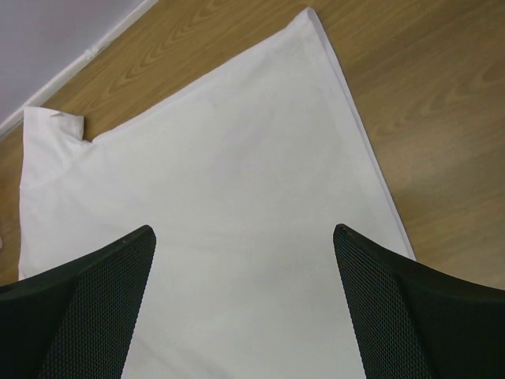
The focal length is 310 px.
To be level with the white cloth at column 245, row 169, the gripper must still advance 169 mm.
